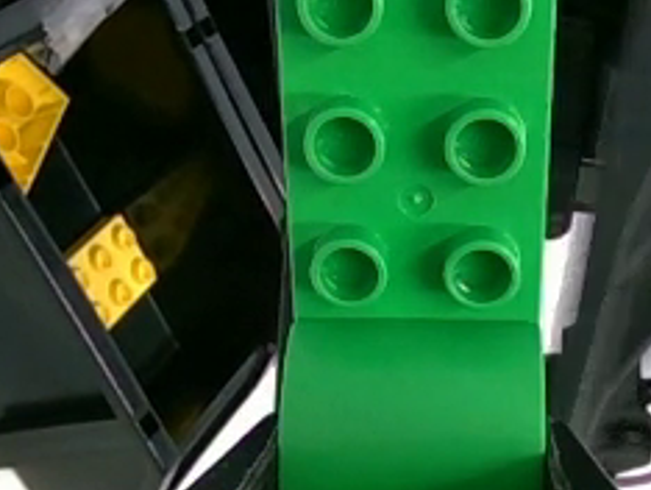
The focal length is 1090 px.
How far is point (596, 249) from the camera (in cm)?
18.0
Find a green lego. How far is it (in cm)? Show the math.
Pixel: (415, 23)
Opposite edges: (287, 339), (541, 339)
Size in pixels = 541 - 287 = 254 px
True size ≈ 3.0 cm
Distance = focal length * true size / size in pixels = 1090 * 3.0 / 254 = 12.9 cm
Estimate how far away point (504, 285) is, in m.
0.130
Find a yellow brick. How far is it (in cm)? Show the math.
Pixel: (112, 271)
Opposite edges: (93, 234), (132, 301)
Size in pixels = sqrt((132 - 93)^2 + (301 - 234)^2) = 78 px
True size ≈ 3.0 cm
Distance = focal length * true size / size in pixels = 1090 * 3.0 / 78 = 41.9 cm
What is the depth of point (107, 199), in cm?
43.5
